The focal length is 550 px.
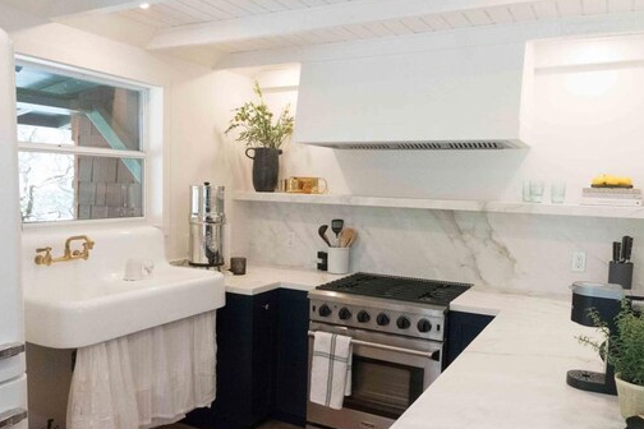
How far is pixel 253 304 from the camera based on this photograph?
9.75 ft

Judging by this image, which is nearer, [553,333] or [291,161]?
[553,333]

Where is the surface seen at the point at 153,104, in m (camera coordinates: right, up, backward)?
(-0.98, 0.64, -3.22)

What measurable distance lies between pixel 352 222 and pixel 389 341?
3.20ft

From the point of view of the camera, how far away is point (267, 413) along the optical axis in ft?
10.5

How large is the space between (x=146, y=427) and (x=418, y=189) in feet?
6.53

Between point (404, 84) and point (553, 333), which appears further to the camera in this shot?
point (404, 84)

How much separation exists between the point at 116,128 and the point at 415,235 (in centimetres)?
185

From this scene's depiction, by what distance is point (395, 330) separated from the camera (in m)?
2.77

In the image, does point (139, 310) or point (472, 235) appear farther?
point (472, 235)

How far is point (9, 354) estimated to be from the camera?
174cm

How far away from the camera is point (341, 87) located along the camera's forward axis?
123 inches

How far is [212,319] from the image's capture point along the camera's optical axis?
2.88 metres

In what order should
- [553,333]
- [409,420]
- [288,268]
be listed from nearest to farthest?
[409,420] < [553,333] < [288,268]

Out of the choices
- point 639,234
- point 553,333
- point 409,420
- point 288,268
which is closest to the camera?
point 409,420

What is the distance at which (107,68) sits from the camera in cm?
287

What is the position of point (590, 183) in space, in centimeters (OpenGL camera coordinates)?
(140, 16, -291)

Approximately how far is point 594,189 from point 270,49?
1983mm

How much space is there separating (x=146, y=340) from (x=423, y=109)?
1790 millimetres

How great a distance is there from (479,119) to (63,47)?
6.69 feet

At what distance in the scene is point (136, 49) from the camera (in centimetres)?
303

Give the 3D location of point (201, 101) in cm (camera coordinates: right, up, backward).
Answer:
(-76, 71, -348)

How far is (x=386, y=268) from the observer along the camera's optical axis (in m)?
3.44
